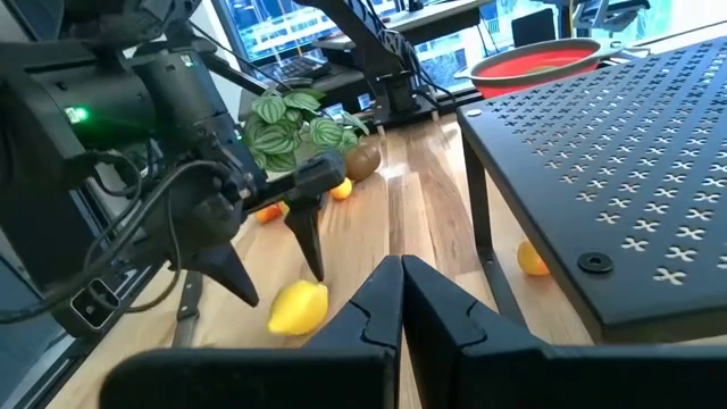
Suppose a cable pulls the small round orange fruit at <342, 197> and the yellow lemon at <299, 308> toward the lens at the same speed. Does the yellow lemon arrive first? yes
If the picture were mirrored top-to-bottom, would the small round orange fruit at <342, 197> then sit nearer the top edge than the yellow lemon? no
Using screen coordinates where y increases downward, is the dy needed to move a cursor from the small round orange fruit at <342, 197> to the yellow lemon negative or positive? positive
